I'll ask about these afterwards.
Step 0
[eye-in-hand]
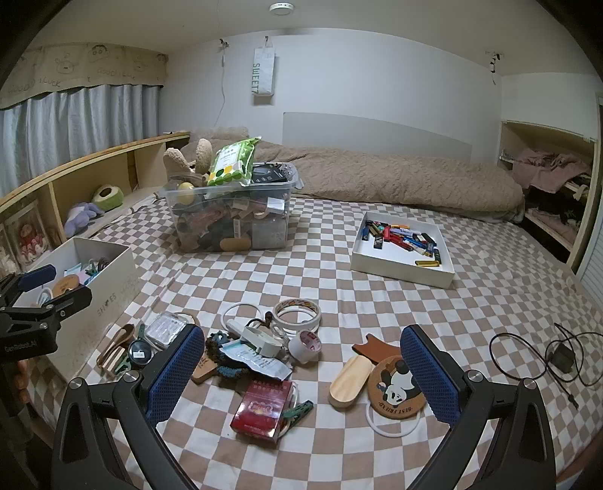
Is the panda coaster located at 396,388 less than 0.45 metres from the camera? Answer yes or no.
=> Yes.
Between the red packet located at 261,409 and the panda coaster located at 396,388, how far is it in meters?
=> ~0.185 metres
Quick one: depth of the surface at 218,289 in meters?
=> Somewhere near 0.491 metres.
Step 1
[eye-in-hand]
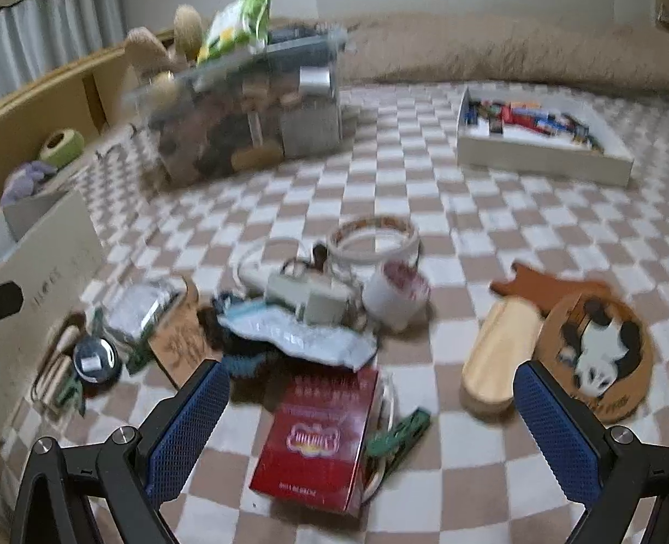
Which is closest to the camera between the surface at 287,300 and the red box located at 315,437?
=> The red box located at 315,437 is closer.
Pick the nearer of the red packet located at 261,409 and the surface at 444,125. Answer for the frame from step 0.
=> I'd say the red packet located at 261,409.
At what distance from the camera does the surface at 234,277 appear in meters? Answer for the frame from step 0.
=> Looks like 0.531 metres.
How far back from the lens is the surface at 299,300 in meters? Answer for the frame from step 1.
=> 0.236 metres from the camera.
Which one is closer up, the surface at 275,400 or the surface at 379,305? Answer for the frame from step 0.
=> The surface at 275,400 is nearer the lens.
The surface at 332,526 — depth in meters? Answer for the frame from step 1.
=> I'd say 0.149 metres.
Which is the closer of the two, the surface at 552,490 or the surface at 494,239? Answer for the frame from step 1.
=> The surface at 552,490 is closer.
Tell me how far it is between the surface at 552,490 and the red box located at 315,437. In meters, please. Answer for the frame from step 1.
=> I get 0.141 metres.
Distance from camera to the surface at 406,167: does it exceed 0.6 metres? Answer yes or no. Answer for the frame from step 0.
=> Yes.
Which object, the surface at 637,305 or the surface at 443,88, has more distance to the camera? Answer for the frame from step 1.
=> The surface at 443,88 is farther.
